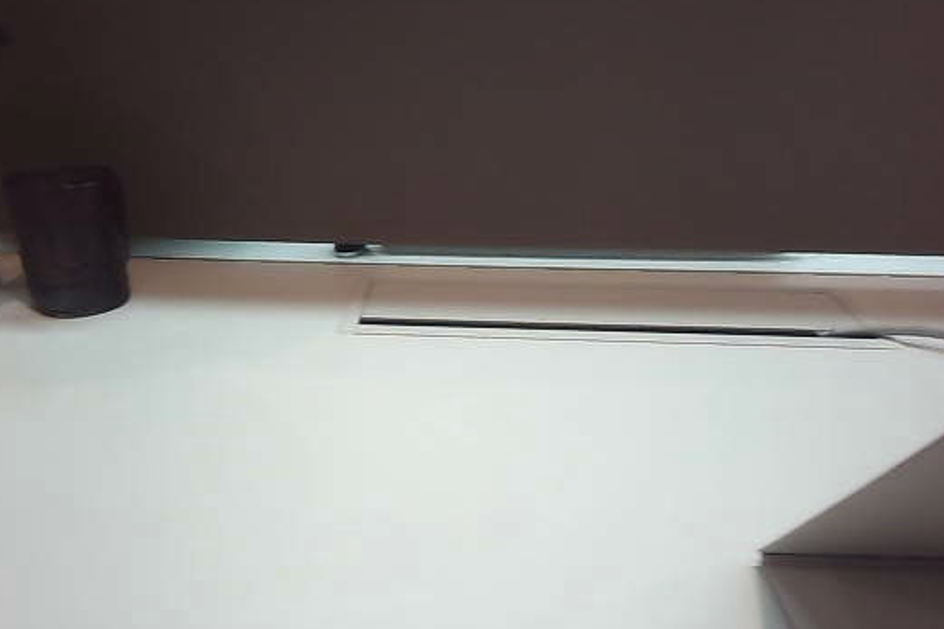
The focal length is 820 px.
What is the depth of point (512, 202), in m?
0.68
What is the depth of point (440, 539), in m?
0.38
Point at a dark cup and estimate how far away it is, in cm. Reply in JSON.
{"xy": [69, 215], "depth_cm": 58.3}
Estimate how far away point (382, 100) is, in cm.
64.6
